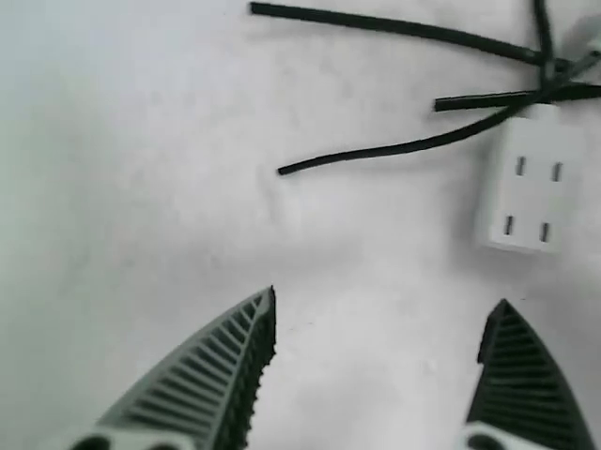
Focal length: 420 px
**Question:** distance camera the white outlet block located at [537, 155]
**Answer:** 17cm

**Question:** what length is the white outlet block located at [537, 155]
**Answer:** 6cm

